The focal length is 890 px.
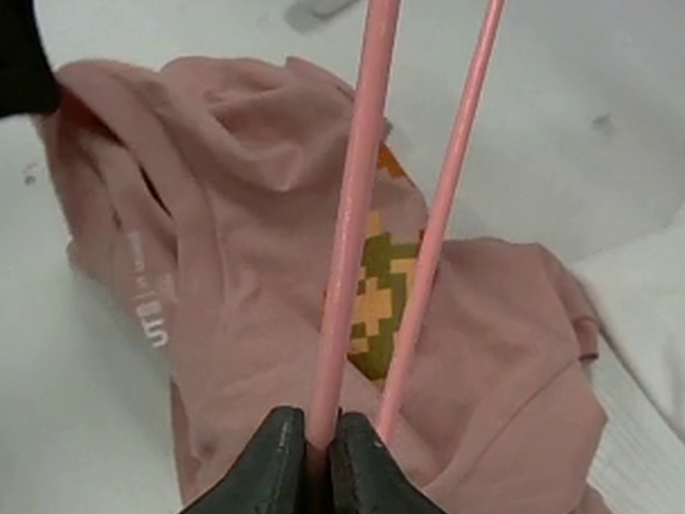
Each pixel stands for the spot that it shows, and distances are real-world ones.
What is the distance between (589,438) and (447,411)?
62mm

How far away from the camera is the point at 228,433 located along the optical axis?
414 mm

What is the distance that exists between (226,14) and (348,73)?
10.6 cm

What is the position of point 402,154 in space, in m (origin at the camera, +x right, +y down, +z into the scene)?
(0.036, -0.062, 0.544)

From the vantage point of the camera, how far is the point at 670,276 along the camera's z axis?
0.471 meters

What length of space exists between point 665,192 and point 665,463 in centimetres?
16.1

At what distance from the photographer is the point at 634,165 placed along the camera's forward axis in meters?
0.523

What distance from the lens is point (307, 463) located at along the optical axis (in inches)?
5.07

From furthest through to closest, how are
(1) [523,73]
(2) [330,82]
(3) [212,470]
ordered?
1. (1) [523,73]
2. (2) [330,82]
3. (3) [212,470]

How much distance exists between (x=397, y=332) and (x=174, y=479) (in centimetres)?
14.5

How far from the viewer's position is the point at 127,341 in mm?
496

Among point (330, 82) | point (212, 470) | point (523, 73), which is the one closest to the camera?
point (212, 470)

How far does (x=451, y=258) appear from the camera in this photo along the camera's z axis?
45.4 cm

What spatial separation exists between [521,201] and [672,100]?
0.117 metres

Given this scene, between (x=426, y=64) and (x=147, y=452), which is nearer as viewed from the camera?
(x=147, y=452)

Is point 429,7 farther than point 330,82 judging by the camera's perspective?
Yes

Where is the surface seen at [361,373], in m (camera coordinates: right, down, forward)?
(0.009, 0.054, 0.411)

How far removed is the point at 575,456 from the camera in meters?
0.375

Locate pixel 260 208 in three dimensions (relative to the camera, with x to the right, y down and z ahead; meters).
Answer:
(-0.040, -0.023, 0.431)

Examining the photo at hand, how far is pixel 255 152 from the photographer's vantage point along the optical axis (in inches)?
17.39

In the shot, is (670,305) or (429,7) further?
(429,7)

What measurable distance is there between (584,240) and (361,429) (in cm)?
39.1

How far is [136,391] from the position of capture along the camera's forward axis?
1.572 feet
